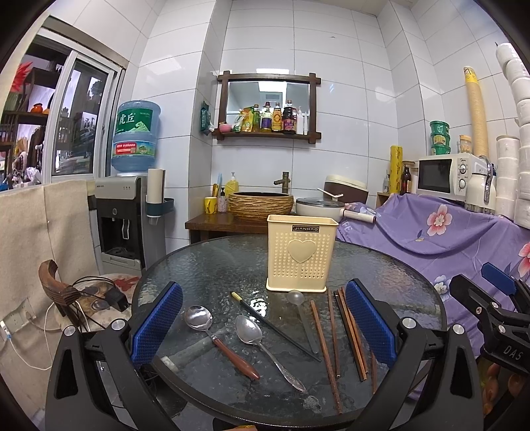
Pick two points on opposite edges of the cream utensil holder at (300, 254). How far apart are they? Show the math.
Actual size ~ 13.0 cm
Edges: (268, 252), (331, 255)
Size in the image = sqrt((331 - 268)**2 + (255 - 252)**2) = 63 px
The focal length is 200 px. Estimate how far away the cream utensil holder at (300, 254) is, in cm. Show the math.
Distance = focal length * actual size / size in the image = 200 * 13.0 / 63 = 41.3 cm
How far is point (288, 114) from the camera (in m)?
1.231
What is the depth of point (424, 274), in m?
0.648
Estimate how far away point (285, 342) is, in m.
0.270
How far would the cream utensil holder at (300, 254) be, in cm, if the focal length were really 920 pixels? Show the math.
Distance = focal length * actual size / size in the image = 920 * 13.0 / 63 = 189.8 cm
